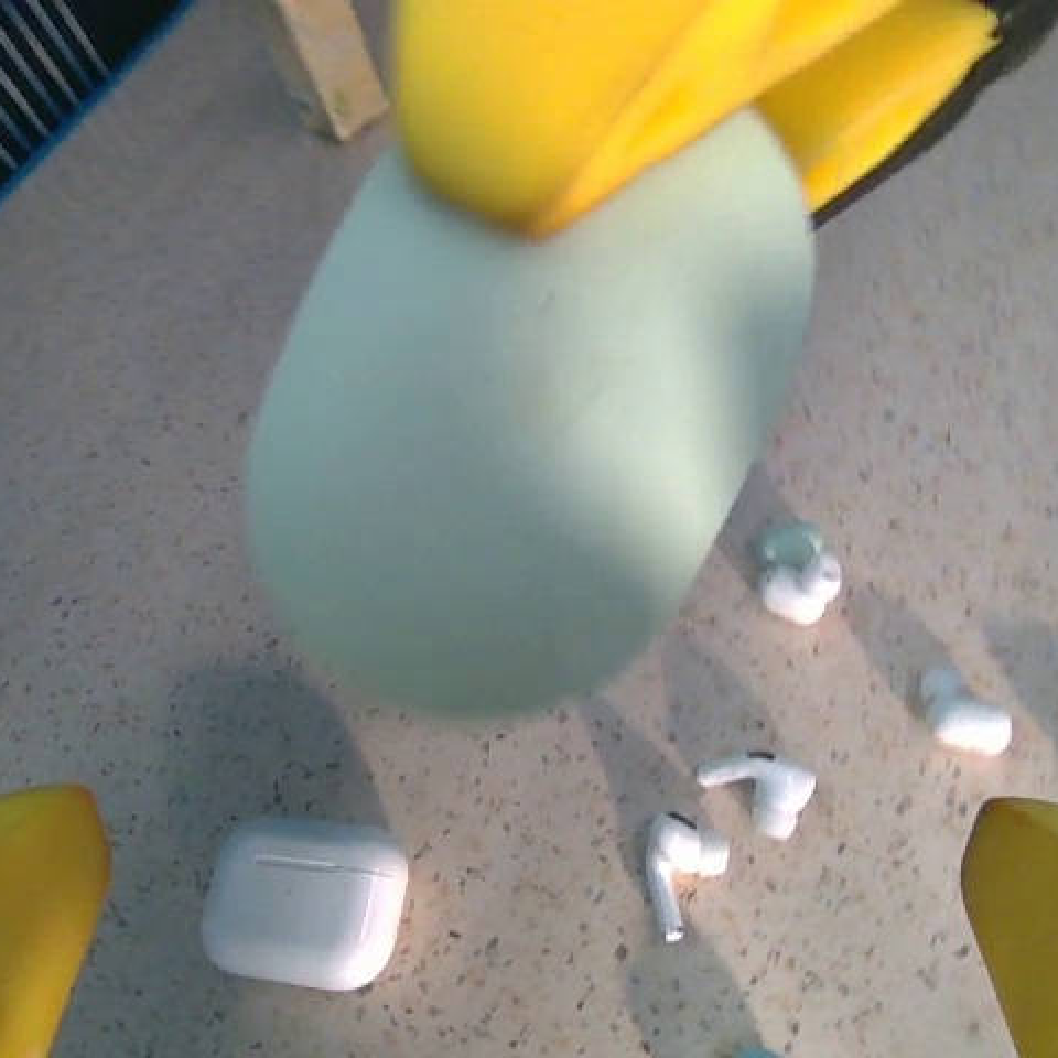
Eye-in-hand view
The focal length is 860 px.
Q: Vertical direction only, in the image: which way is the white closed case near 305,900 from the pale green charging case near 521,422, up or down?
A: Down.
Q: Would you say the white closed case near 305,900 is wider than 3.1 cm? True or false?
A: True.
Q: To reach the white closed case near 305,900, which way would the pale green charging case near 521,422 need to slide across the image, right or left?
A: Left.
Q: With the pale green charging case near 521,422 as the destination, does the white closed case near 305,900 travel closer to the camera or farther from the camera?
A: Closer.
